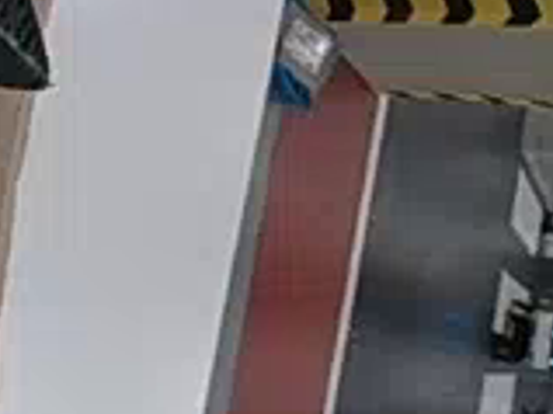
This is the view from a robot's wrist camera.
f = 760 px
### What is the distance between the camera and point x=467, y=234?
501.6 cm from the camera.

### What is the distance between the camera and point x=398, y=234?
370.7 cm from the camera.

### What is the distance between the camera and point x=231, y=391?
243.7 cm from the camera.

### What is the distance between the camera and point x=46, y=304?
42.1 cm from the camera.

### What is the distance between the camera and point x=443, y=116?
416.3 cm from the camera.

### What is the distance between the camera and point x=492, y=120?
523.2 cm from the camera.

